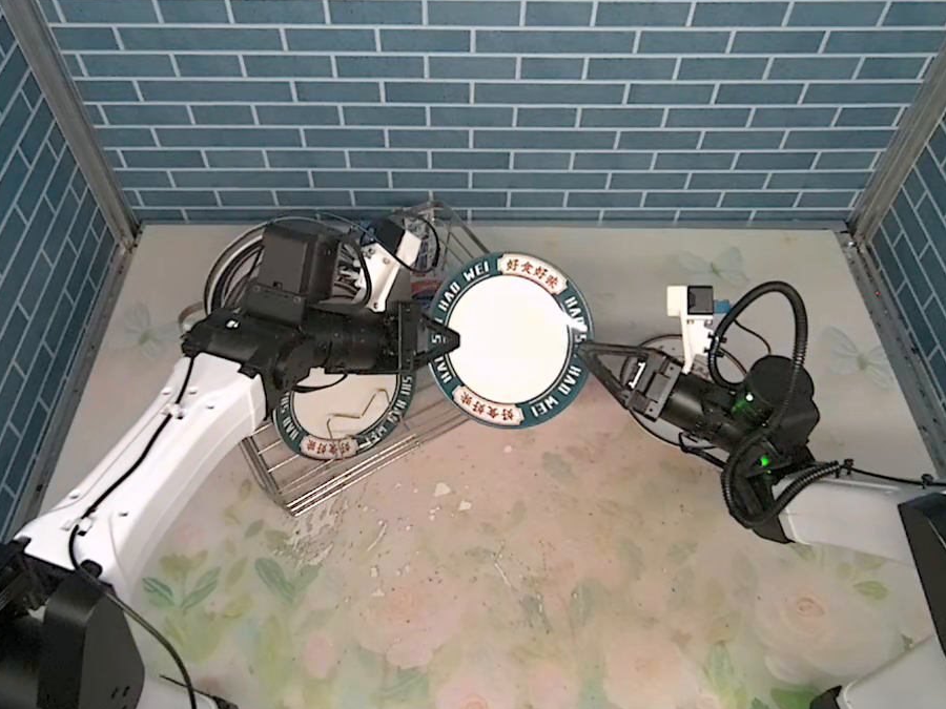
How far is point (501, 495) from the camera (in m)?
0.952
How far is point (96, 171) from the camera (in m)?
1.160
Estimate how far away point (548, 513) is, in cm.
93.5
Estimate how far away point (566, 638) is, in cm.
84.4
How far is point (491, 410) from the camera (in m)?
0.784
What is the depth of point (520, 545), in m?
0.906
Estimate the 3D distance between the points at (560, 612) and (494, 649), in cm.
8.4
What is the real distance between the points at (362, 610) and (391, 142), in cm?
64.4
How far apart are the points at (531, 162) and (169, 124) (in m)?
0.535
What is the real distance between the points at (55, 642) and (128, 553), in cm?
5.9
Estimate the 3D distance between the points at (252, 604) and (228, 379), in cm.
42.4
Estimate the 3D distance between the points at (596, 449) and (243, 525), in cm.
44.4
